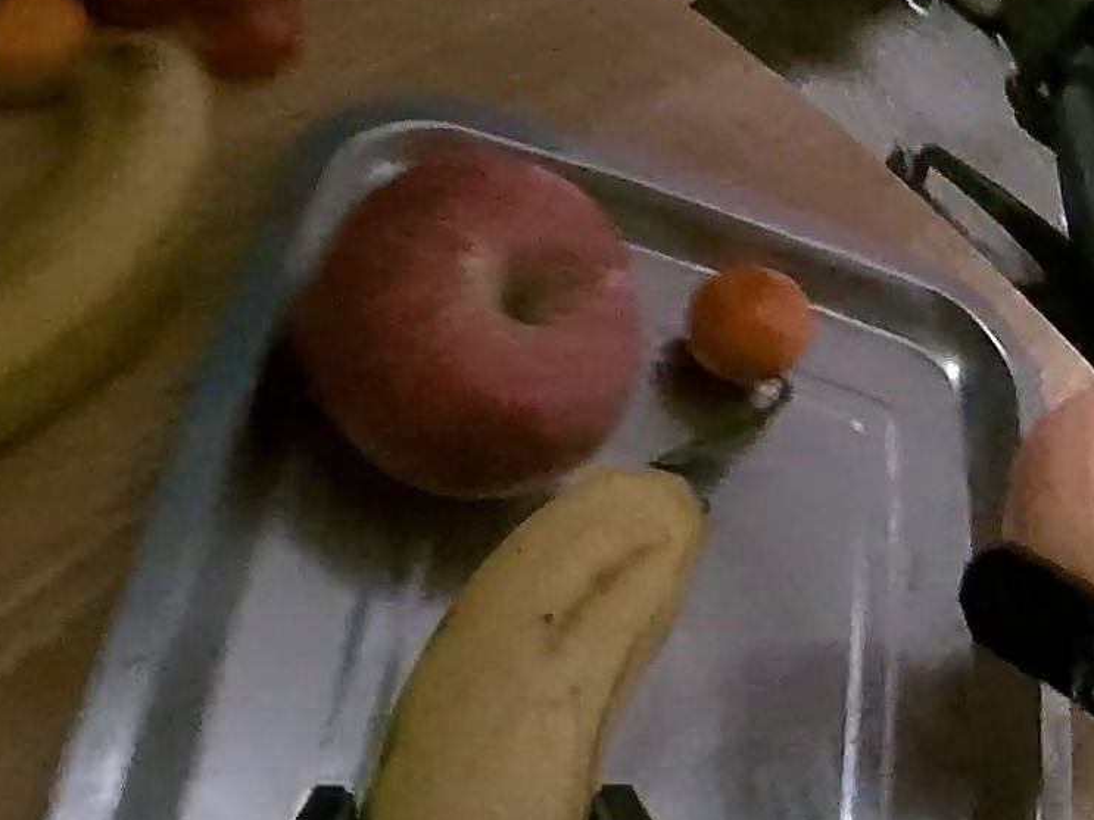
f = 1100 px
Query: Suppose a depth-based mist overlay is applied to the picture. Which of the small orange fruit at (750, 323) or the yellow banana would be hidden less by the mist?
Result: the yellow banana
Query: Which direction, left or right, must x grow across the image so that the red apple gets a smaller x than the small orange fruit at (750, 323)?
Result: right
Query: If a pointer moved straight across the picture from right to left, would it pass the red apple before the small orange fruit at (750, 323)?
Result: no
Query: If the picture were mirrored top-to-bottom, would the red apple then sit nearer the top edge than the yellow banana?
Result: no
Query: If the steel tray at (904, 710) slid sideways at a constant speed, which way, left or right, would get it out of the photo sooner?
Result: right
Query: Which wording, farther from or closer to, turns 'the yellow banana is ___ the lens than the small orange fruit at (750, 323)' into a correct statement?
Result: closer to
